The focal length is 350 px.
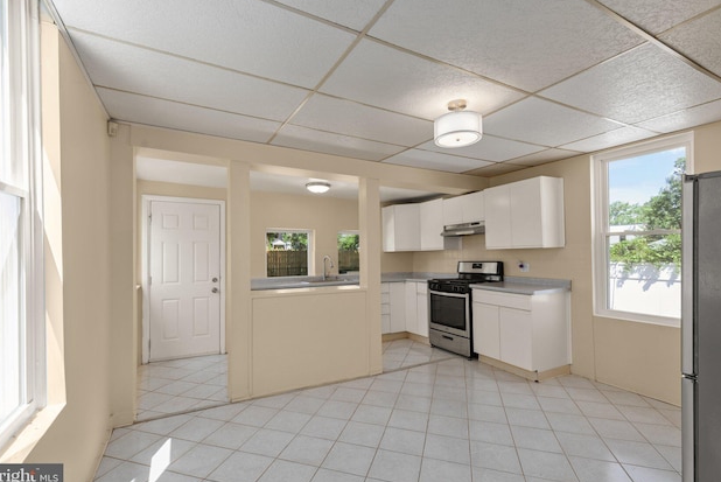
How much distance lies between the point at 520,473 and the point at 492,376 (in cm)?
173

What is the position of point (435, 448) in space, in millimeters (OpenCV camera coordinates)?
(502, 1390, 2322)

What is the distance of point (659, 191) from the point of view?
315cm

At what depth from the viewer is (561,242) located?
3.81m

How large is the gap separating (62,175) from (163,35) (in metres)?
0.79

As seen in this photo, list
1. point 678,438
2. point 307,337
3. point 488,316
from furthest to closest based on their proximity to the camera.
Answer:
point 488,316, point 307,337, point 678,438

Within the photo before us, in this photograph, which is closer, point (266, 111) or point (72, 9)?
point (72, 9)

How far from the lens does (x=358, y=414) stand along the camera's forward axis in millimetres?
2826

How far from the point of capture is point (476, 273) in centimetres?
483

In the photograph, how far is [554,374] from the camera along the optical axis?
3705mm

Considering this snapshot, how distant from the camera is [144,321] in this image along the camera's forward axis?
168 inches

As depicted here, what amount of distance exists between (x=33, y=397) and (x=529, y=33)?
105 inches

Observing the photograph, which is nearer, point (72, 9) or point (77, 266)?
point (72, 9)

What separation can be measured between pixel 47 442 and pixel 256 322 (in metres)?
1.88

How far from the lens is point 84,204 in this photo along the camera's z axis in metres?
1.90

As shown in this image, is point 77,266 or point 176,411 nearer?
point 77,266

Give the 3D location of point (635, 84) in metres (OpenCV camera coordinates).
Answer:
(1.66, -0.94, 2.11)

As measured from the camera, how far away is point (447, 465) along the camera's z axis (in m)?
2.14

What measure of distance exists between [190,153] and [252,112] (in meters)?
0.80

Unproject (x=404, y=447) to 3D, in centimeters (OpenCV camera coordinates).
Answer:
(29, 139, 234)

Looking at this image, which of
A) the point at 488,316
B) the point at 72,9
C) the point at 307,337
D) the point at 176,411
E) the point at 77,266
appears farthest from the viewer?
the point at 488,316

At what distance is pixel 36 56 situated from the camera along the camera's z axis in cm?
144

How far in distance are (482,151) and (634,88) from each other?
4.61 ft
